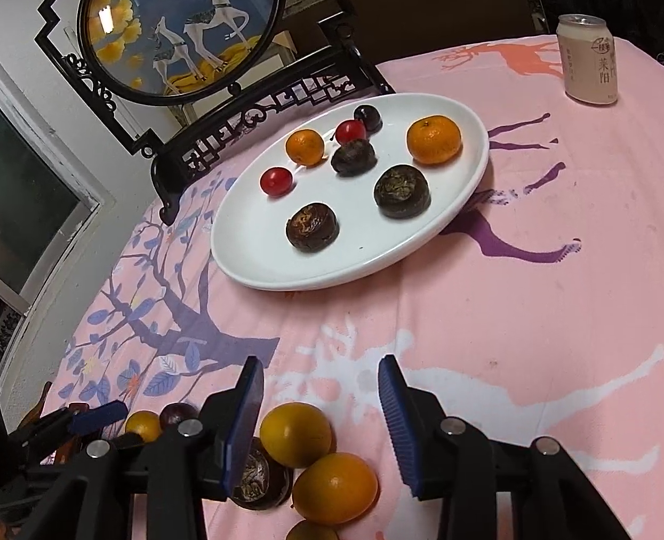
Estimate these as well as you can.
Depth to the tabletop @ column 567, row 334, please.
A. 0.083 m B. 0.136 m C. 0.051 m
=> B
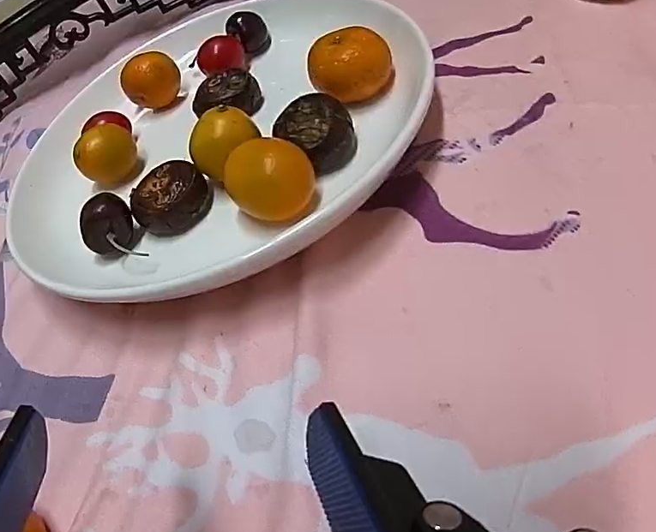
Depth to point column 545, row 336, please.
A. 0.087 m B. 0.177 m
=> B
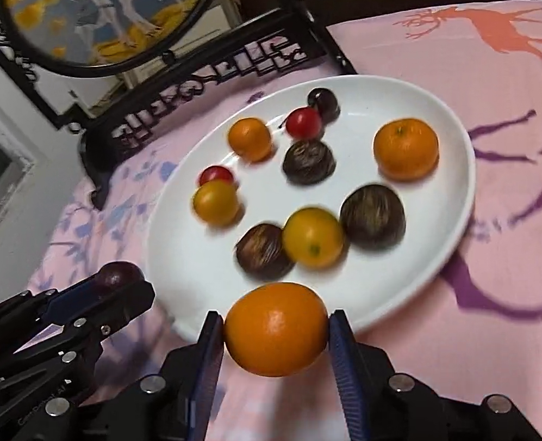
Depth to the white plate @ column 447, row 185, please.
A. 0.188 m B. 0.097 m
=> A
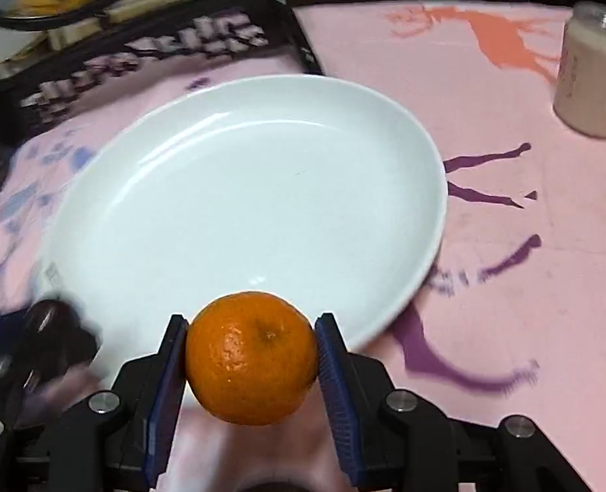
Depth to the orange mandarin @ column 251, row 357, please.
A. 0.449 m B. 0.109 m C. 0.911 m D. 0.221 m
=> B
